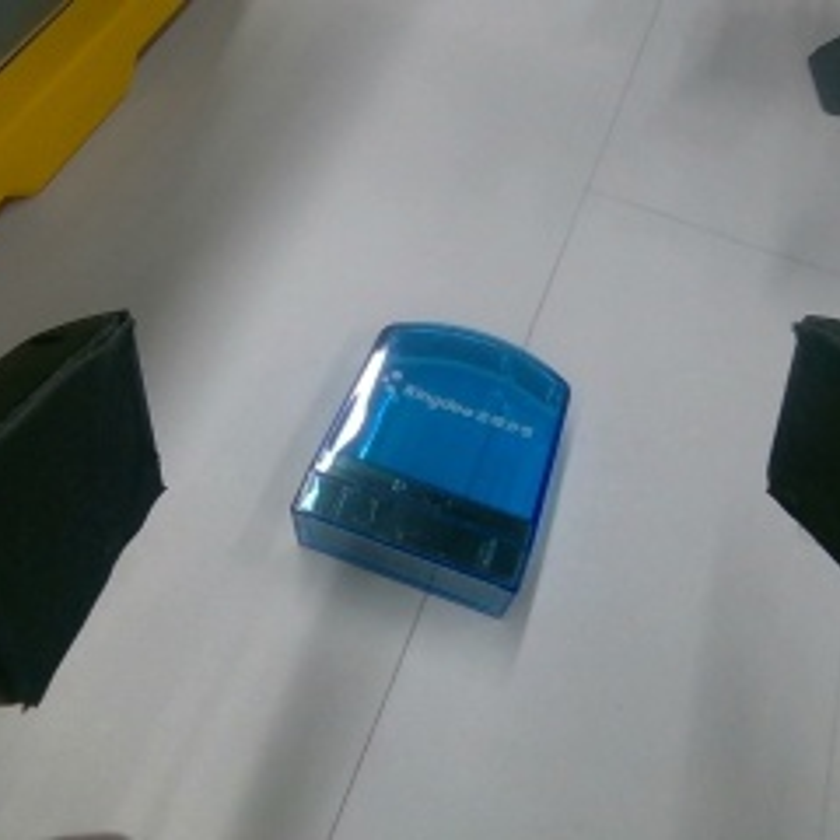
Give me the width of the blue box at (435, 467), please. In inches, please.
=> 2.0 in
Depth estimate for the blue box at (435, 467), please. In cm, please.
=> 16.4 cm
